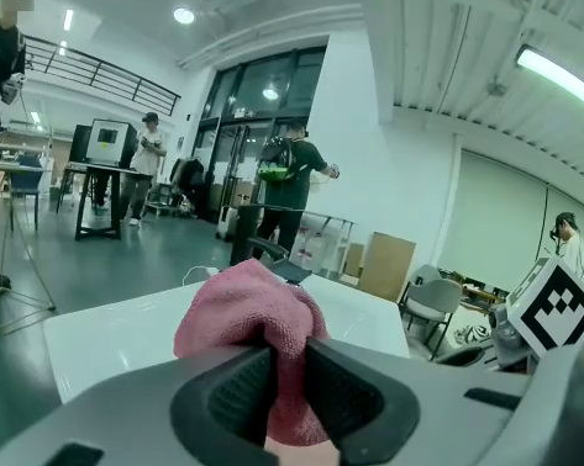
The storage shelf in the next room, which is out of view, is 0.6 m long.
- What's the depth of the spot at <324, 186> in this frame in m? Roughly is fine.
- That's 3.0 m.
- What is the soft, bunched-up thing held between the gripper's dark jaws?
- A cloth
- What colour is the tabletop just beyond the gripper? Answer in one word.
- White
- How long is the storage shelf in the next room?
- The storage shelf in the next room is 0.6 m long.
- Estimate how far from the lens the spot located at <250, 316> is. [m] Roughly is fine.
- About 0.1 m.
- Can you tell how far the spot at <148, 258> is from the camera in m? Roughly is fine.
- 1.6 m from the camera.
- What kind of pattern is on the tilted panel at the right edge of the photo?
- It has a black and white blocky pattern, like a square-patterned marker.
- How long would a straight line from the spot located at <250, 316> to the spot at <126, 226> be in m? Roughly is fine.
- 3.2 m
